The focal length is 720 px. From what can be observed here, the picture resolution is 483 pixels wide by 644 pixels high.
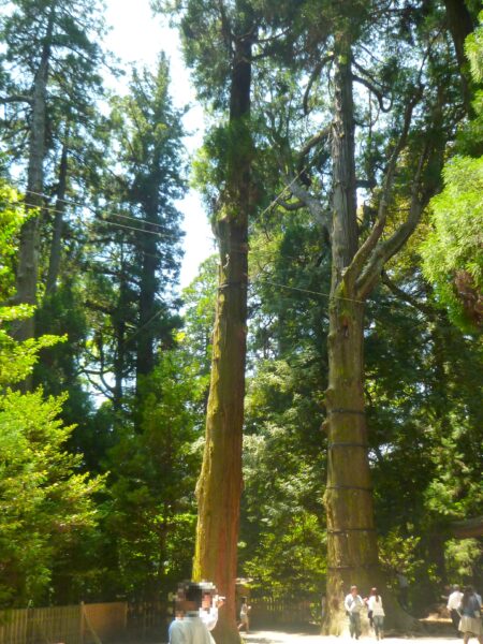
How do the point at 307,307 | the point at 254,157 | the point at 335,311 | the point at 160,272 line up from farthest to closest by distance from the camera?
the point at 160,272 > the point at 307,307 > the point at 335,311 > the point at 254,157

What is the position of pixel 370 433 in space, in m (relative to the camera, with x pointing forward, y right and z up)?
(21.84, 3.93, -3.37)

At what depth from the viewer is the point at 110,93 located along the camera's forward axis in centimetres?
2841

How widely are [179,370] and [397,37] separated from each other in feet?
46.1

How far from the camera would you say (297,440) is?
22.1 meters

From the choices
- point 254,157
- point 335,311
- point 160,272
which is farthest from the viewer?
point 160,272

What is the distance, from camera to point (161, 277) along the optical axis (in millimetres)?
33125

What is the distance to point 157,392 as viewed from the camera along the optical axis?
74.8 feet

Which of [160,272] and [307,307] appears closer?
[307,307]

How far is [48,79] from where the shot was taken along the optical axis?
88.4ft

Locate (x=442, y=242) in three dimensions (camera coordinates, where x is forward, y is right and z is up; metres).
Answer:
(7.13, 1.99, 0.79)

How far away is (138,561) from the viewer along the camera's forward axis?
64.3 ft

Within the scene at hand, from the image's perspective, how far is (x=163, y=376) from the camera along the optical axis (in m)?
22.7

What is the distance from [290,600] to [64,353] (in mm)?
12678

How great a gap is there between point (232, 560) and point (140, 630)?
31.7 ft

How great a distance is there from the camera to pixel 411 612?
25.4 meters

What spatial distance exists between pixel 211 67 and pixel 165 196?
1868cm

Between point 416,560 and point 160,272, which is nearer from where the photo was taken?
point 416,560

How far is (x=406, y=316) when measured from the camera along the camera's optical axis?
22.7 metres

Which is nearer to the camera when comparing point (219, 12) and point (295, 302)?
point (219, 12)

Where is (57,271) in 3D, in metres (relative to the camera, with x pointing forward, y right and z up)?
(28.39, -7.26, 2.01)

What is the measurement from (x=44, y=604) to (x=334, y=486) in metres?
8.02

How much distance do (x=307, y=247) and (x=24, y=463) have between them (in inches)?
566
